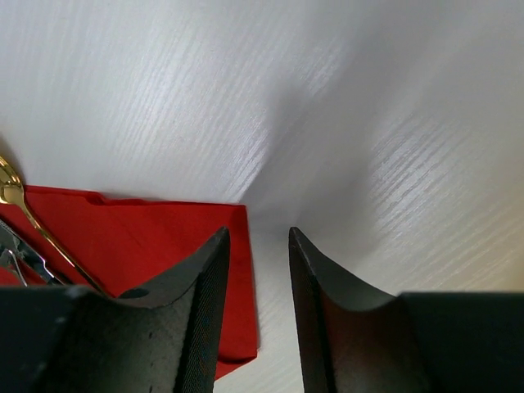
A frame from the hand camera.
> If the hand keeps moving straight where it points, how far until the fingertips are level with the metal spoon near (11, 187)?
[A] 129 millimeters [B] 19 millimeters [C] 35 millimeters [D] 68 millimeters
[C] 35 millimeters
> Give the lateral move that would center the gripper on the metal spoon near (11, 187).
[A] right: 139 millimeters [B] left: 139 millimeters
[B] left: 139 millimeters
